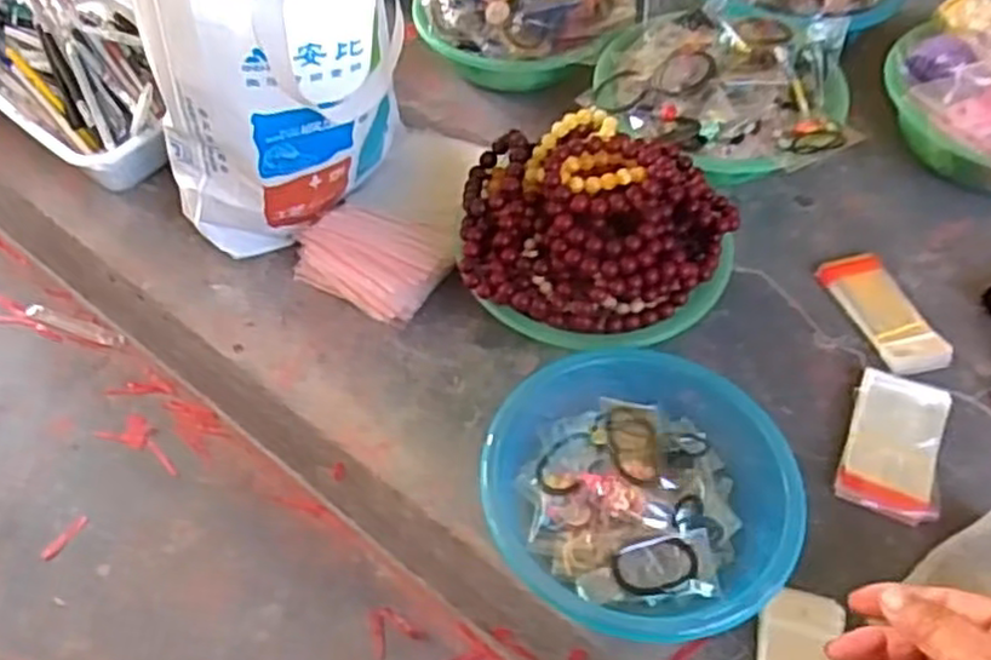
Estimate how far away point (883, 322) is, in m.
0.731
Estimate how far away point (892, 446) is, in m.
0.654
